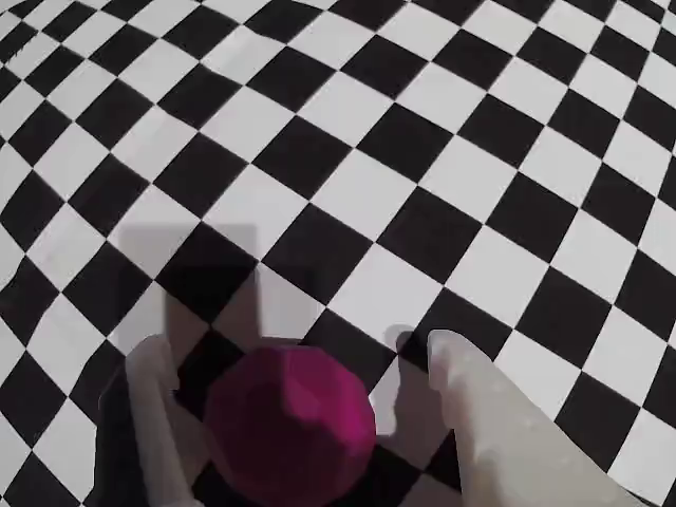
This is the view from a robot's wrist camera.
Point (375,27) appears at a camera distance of 0.175m.
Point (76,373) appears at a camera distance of 0.126m.
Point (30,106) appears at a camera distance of 0.160m.
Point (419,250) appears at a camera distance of 0.143m.
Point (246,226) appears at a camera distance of 0.144m.
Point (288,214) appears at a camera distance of 0.146m.
